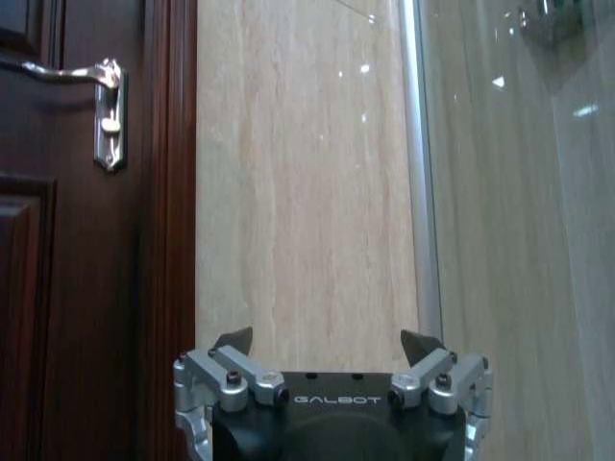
From where the picture was taken, the wall @ (x=327, y=347) is about 55.6 cm away.
For the spot at (x=277, y=175) versus the spot at (x=552, y=175), closer to the camera is the spot at (x=277, y=175).
The distance between the camera and the spot at (x=608, y=267) comes out to 102.7 cm.
From the lens, the spot at (x=24, y=246) is about 44.1 cm away.
The depth of the spot at (x=170, y=196) is 44.4 cm.
